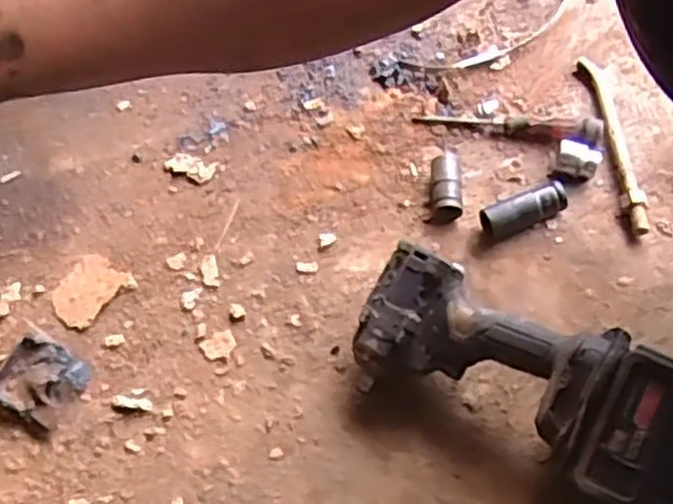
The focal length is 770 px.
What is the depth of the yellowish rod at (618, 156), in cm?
76.7
